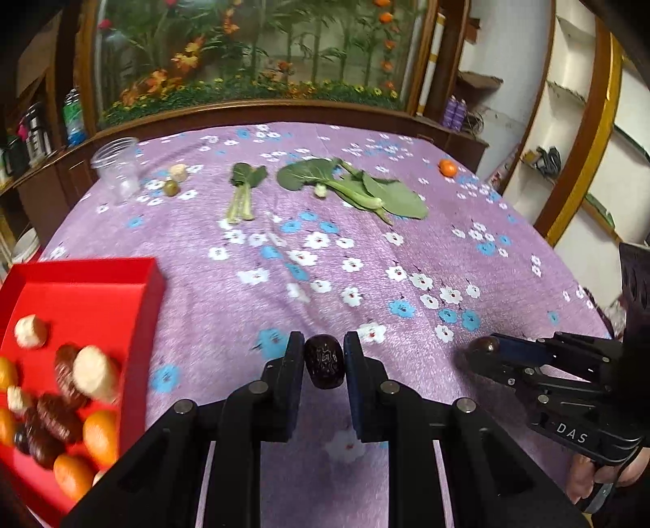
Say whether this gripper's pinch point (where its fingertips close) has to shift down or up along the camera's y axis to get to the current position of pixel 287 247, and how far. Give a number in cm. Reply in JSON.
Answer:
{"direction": "up", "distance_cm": 6.0}

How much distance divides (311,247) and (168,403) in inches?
7.31

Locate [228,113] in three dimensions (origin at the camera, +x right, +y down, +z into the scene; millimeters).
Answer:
(-455, -756, 940)

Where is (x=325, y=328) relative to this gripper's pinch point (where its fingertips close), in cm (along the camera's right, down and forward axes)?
(0.1, 0.6, 5.2)

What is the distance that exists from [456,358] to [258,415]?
0.169 meters

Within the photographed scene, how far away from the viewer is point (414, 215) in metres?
0.317

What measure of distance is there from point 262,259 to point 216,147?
1.119 ft

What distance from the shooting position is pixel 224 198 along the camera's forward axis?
11.36 inches

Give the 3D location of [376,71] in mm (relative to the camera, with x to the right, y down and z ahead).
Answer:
(293, -1137, 1041)

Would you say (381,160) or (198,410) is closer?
(198,410)

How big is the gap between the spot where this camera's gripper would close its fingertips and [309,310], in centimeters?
6.2

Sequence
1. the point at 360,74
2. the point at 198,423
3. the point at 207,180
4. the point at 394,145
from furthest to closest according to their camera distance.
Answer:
the point at 360,74
the point at 394,145
the point at 207,180
the point at 198,423

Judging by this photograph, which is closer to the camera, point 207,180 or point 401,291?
point 401,291

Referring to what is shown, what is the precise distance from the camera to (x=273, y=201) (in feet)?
0.963

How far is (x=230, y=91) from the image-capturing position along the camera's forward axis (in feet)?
3.007

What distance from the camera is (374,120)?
1.171m

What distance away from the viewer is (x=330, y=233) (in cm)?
26.0

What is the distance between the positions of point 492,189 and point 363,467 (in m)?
0.580

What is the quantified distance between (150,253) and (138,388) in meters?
0.147

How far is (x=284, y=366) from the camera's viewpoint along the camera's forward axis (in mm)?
92

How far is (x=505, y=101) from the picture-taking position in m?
1.009

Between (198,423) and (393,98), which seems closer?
(198,423)

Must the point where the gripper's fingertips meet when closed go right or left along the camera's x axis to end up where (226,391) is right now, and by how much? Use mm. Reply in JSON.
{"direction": "left", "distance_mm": 63}

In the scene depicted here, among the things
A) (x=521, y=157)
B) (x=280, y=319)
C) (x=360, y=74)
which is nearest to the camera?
(x=280, y=319)

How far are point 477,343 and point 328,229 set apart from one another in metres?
0.184

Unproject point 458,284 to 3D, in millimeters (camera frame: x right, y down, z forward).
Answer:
(142, 11, 237)

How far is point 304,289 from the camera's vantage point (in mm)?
204
